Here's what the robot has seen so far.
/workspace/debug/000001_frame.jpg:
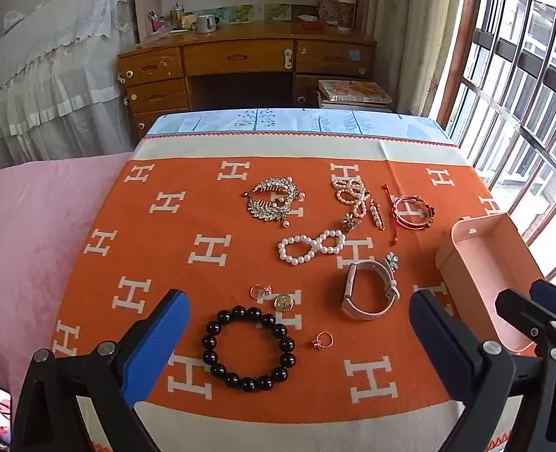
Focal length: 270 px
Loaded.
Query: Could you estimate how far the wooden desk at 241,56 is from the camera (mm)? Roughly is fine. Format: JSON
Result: {"estimate_mm": 978}
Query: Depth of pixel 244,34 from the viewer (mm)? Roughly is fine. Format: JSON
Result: {"estimate_mm": 932}
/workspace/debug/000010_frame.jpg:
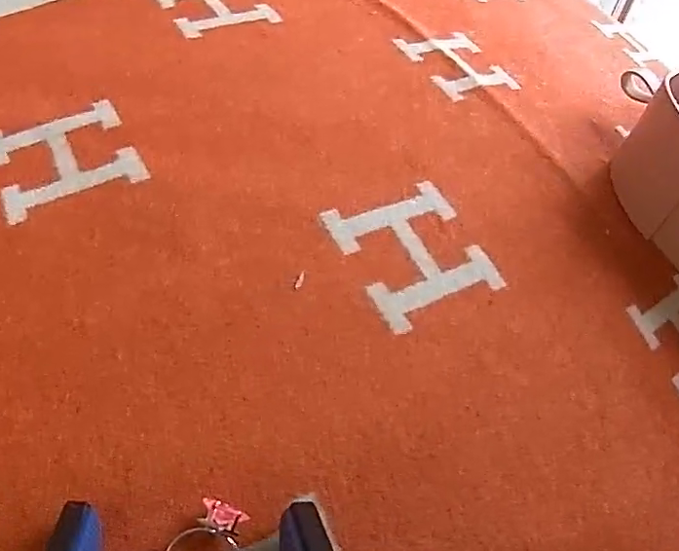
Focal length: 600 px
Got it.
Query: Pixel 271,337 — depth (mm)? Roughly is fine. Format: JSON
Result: {"estimate_mm": 152}
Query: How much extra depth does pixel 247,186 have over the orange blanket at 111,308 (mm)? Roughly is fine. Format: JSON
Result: {"estimate_mm": 36}
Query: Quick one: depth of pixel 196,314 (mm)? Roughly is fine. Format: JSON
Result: {"estimate_mm": 151}
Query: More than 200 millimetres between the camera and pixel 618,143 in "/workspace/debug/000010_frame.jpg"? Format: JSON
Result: {"estimate": true}
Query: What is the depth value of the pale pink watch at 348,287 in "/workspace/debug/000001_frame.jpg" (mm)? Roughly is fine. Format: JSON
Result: {"estimate_mm": 258}
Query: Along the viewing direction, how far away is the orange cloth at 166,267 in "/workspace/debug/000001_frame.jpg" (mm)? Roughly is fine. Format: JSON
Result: {"estimate_mm": 304}
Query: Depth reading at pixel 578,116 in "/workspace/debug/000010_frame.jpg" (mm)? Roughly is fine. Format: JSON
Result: {"estimate_mm": 258}
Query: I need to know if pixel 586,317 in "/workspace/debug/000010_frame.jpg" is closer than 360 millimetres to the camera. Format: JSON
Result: {"estimate": true}
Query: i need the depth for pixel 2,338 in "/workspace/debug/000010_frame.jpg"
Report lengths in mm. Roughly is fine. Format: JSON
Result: {"estimate_mm": 133}
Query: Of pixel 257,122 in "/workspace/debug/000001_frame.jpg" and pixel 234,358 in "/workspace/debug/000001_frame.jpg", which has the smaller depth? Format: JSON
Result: {"estimate": "pixel 234,358 in \"/workspace/debug/000001_frame.jpg\""}
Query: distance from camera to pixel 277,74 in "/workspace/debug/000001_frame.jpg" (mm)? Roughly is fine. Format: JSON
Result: {"estimate_mm": 1072}
